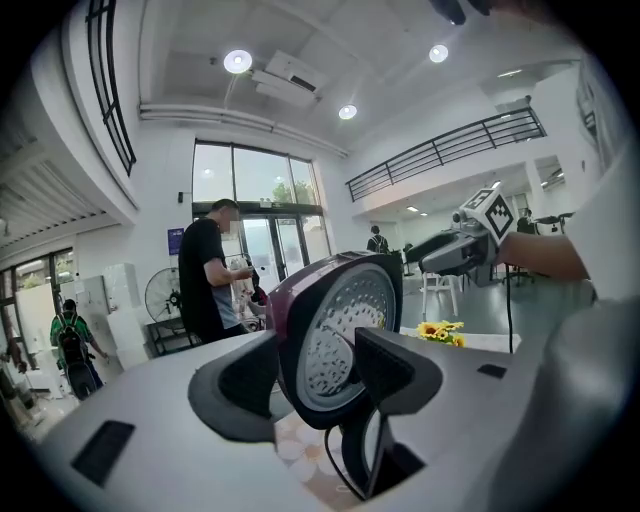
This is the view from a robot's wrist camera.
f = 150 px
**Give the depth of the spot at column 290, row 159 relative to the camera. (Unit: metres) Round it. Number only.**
4.23

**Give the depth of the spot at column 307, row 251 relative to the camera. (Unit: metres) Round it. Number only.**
4.18

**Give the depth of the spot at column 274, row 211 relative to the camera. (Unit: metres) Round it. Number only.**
3.63

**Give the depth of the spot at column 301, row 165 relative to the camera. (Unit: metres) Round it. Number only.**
4.53

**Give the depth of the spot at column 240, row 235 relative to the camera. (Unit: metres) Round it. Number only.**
3.06

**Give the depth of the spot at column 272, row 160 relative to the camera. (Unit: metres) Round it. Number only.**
3.83

